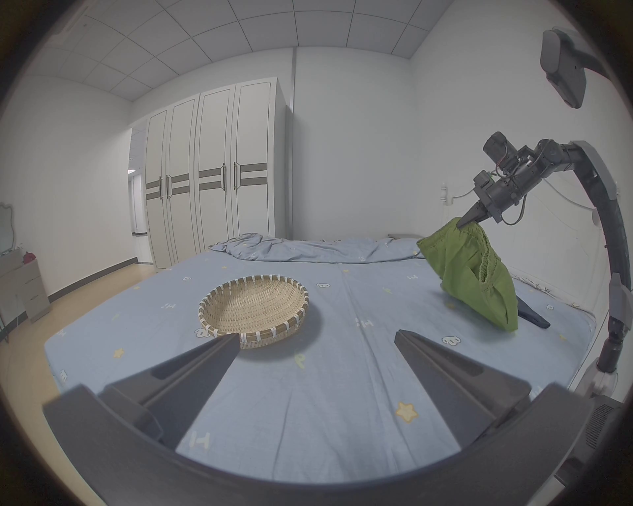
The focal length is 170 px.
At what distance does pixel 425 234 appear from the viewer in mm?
1670

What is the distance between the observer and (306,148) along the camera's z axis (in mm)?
1697

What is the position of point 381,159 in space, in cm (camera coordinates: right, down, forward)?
(72.8, -105.4, 171.7)

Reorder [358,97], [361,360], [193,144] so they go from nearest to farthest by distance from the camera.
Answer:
[361,360] < [193,144] < [358,97]

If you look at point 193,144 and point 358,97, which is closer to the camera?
point 193,144

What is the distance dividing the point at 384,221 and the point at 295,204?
3.414ft

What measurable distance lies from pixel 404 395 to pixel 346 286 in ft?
1.40

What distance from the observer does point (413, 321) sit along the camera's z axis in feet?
1.34

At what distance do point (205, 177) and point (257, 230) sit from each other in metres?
0.70

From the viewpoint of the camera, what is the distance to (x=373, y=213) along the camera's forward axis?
186.7 cm

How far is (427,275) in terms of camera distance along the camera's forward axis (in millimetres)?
719

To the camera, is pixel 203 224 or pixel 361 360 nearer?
pixel 361 360

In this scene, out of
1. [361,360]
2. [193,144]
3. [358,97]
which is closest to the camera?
[361,360]

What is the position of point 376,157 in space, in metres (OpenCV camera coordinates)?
(0.666, -1.075, 1.713)

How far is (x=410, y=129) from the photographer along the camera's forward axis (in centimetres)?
159.9

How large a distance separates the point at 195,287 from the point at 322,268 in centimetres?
56.5

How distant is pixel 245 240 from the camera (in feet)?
3.61

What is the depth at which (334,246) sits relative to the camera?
0.99 metres

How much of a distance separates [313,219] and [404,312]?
5.162 ft

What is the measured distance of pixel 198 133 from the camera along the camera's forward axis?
1.18 metres

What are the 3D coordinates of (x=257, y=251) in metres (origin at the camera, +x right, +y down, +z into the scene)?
(-0.350, -0.009, 0.960)

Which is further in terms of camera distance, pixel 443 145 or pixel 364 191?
pixel 364 191

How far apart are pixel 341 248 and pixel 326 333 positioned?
2.128 ft
